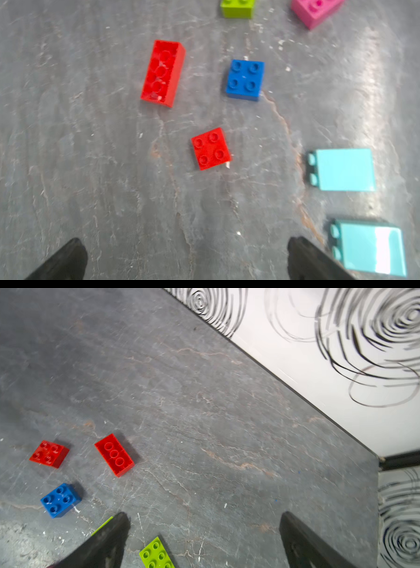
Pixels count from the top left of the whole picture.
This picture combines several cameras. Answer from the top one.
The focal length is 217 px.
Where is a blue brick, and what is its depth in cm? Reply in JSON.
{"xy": [244, 80], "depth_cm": 20.7}
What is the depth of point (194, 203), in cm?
22.7
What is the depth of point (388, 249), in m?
0.162
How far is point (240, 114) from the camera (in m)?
0.223
